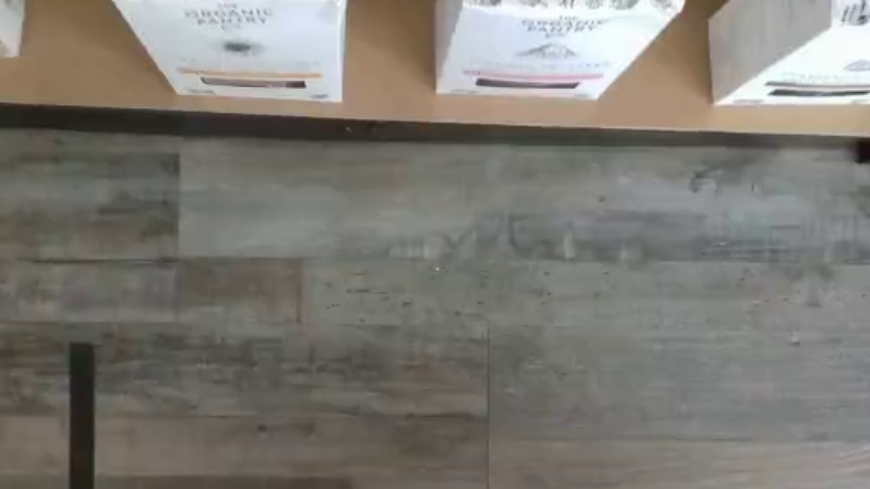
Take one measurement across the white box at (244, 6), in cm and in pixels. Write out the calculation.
Real size ≈ 12.2 cm
Edge pixels: (118, 6), (346, 6)
Size in pixels = 346 - 118 = 228 px
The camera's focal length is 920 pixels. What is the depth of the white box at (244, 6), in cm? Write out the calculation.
Distance = focal length · real size / size in pixels = 920 · 12.2 / 228 = 49.2 cm
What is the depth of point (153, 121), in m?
0.733
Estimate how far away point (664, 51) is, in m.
0.682
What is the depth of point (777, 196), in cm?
75.2
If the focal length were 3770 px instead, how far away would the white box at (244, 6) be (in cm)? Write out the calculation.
Distance = focal length · real size / size in pixels = 3770 · 12.2 / 228 = 201.7 cm
